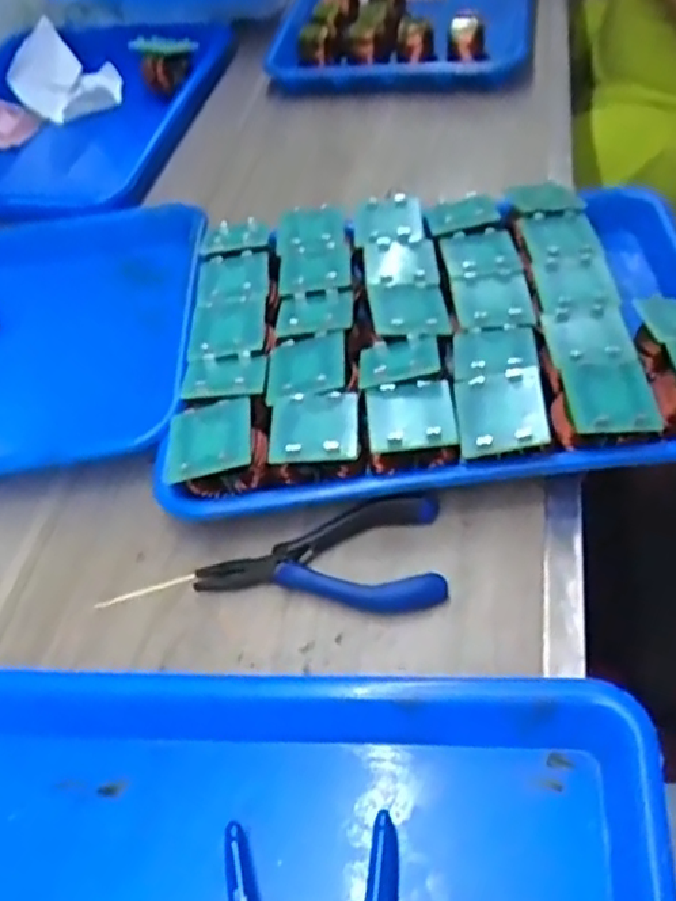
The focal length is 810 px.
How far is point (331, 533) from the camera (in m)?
0.397
